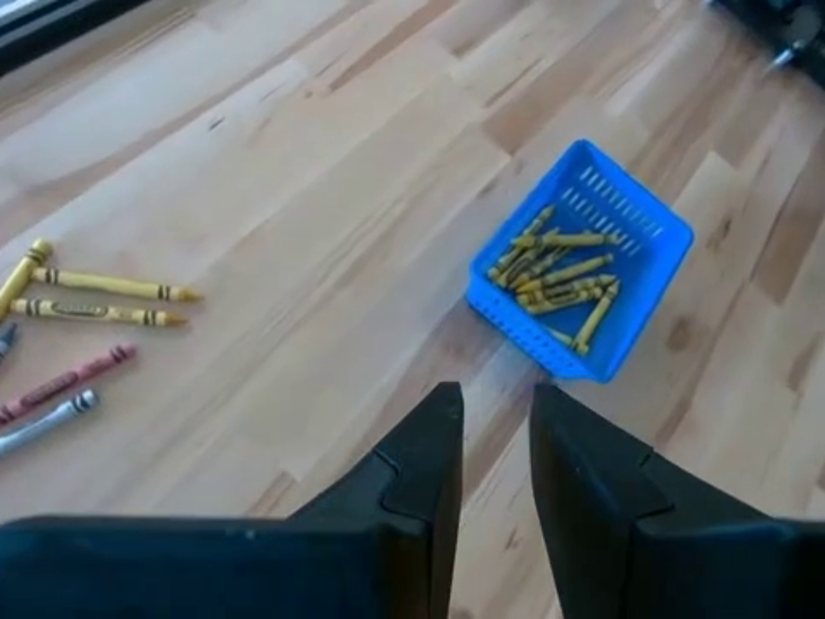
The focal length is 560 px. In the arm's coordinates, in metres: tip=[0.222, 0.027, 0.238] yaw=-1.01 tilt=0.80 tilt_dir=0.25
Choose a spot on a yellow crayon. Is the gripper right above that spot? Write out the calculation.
Yellow crayon: at (50, 275)
Spot straight below the gripper: (343, 506)
Error right in the picture ≈ -0.180 m
Error up in the picture ≈ 0.122 m
Picture right, in the arm's axes = (cos(yaw), sin(yaw)) = (cos(-1.01), sin(-1.01)) = (0.532, -0.847)
Picture up, in the arm's axes = (-sin(yaw), cos(yaw)) = (0.847, 0.532)
Move = error right × picture right + error up × picture up = -0.180 × (0.532, -0.847) + 0.122 × (0.847, 0.532) = (0.008, 0.217) m
Goal = tip + move = (0.222, 0.027) + (0.008, 0.217) = (0.230, 0.244) m
Distance to move = √(0.008² + 0.217²) = 0.217 m
Lined up (within 0.02 m)? 0.217 ≥ 0.02, so no
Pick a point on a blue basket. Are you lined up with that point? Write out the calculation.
Blue basket: at (607, 205)
Spot straight below the gripper: (343, 506)
Error right in the picture ≈ 0.183 m
Error up in the picture ≈ 0.222 m
Picture right, in the arm's axes = (cos(yaw), sin(yaw)) = (cos(-1.01), sin(-1.01)) = (0.532, -0.847)
Picture up, in the arm's axes = (-sin(yaw), cos(yaw)) = (0.847, 0.532)
Move = error right × picture right + error up × picture up = 0.183 × (0.532, -0.847) + 0.222 × (0.847, 0.532) = (0.285, -0.037) m
Goal = tip + move = (0.222, 0.027) + (0.285, -0.037) = (0.507, -0.010) m
Distance to move = √(0.285² + (-0.037)²) = 0.287 m
Lined up (within 0.02 m)? 0.287 ≥ 0.02, so no
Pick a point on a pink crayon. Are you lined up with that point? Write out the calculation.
Pink crayon: at (16, 410)
Spot straight below the gripper: (343, 506)
Error right in the picture ≈ -0.179 m
Error up in the picture ≈ 0.045 m
Picture right, in the arm's axes = (cos(yaw), sin(yaw)) = (cos(-1.01), sin(-1.01)) = (0.532, -0.847)
Picture up, in the arm's axes = (-sin(yaw), cos(yaw)) = (0.847, 0.532)
Move = error right × picture right + error up × picture up = -0.179 × (0.532, -0.847) + 0.045 × (0.847, 0.532) = (-0.057, 0.176) m
Goal = tip + move = (0.222, 0.027) + (-0.057, 0.176) = (0.165, 0.203) m
Distance to move = √((-0.057)² + 0.176²) = 0.185 m
Lined up (within 0.02 m)? 0.185 ≥ 0.02, so no
